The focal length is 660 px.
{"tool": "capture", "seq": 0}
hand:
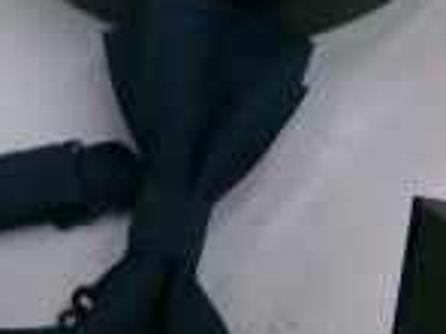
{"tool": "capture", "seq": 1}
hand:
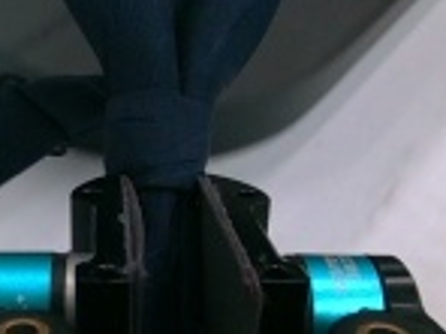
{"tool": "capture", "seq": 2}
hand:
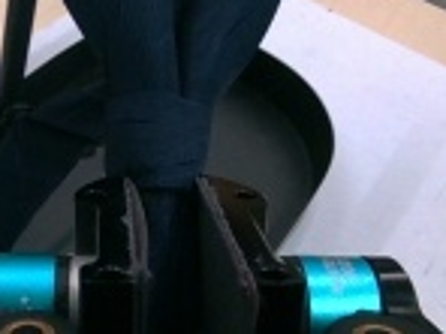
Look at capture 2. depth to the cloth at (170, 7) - 9.1 centimeters
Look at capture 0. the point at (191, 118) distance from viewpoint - 15.2 centimeters
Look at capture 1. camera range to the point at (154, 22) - 8.8 centimeters
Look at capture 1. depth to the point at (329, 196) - 21.4 centimeters
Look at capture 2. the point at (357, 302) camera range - 8.0 centimeters
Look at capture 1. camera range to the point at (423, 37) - 26.6 centimeters
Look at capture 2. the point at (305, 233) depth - 34.8 centimeters
